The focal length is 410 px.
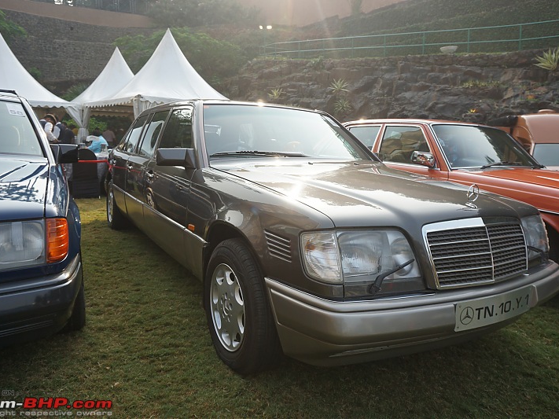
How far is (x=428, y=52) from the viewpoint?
20.5m

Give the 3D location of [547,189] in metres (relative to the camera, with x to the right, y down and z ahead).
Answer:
(2.30, -0.17, 3.52)

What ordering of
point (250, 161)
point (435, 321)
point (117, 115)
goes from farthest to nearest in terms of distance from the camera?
point (117, 115) → point (250, 161) → point (435, 321)

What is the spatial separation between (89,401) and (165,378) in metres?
0.39

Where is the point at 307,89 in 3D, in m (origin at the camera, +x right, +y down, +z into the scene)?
(1.47, -6.27, 21.33)

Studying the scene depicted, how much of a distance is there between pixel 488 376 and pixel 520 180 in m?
2.13

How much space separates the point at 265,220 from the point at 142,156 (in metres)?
2.51

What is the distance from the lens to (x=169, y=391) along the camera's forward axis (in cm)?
217

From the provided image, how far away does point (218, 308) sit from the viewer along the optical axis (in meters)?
2.50

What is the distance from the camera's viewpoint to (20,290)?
1.92 metres

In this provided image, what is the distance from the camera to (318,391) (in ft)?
7.22

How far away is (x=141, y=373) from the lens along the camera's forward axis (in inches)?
91.9

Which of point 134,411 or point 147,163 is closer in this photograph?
point 134,411

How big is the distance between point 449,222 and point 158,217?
239 centimetres

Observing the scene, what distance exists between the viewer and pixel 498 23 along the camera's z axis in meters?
22.2

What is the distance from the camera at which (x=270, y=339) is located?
210 centimetres

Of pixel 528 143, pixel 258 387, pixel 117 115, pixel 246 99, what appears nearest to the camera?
pixel 258 387

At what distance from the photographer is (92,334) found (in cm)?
273

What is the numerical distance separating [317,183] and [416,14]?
29.3 m

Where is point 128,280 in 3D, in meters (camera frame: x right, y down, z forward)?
(-1.38, 0.65, 3.73)

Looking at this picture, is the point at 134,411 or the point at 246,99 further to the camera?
the point at 246,99

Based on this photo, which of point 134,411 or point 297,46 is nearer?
point 134,411

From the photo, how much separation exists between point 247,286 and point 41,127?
244 cm
